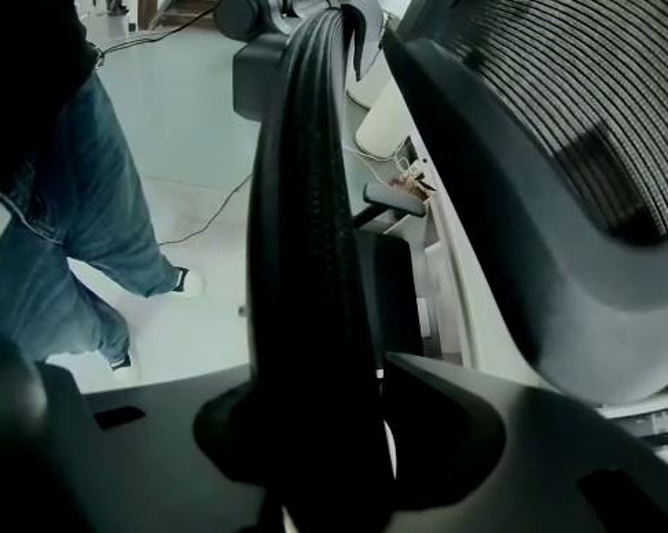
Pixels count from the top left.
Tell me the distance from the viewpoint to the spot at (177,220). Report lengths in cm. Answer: 91.4 cm
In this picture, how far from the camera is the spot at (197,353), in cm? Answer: 82.5 cm
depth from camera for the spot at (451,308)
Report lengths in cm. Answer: 93.9 cm
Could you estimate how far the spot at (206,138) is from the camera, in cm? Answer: 83.7 cm
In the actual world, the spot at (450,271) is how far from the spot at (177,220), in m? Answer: 1.242 m
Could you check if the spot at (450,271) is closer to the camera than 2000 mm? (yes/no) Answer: Yes
